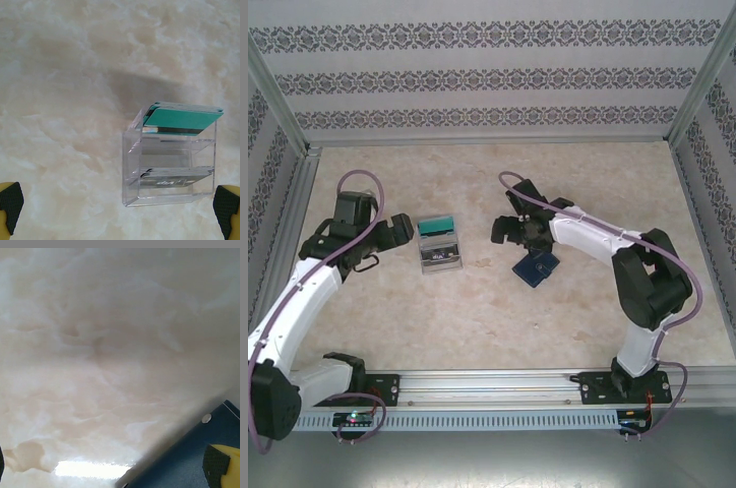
**What's the z-distance of the small metal snap located at [206, 418] from the camera?
A. 7.3 cm
B. 21.1 cm
C. 12.4 cm**
C

**side-to-side offset of the small metal snap located at [206, 418] from fingertips
A. 6.2 cm right
B. 6.2 cm left**
A

